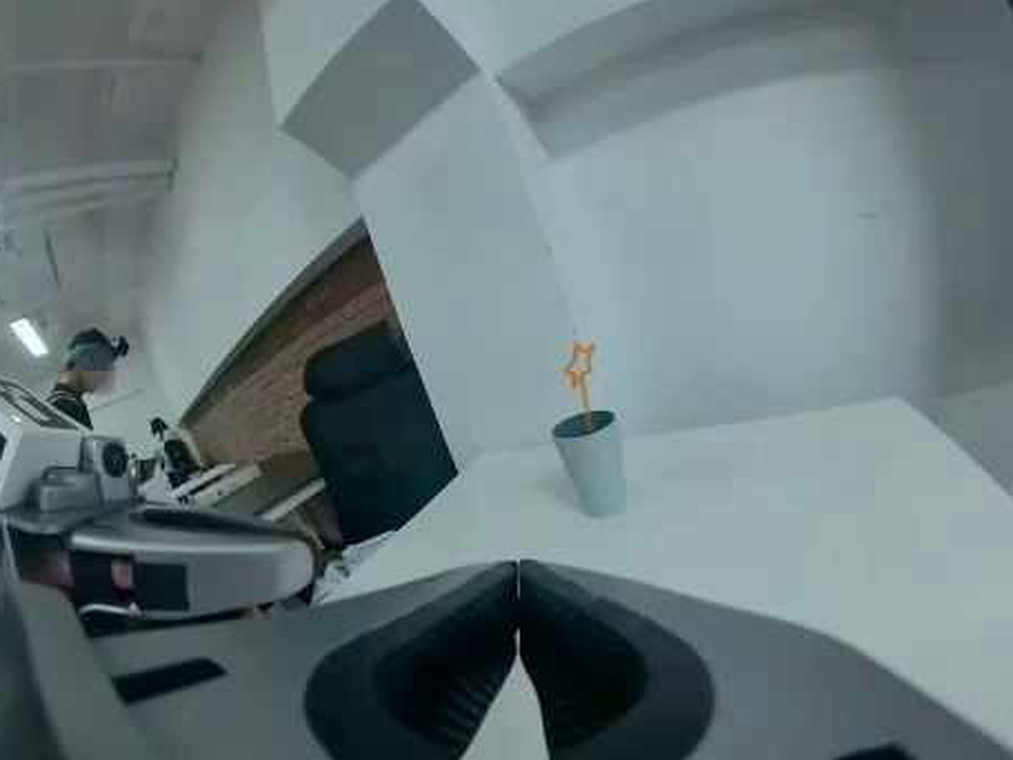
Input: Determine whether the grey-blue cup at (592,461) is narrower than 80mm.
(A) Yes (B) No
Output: A
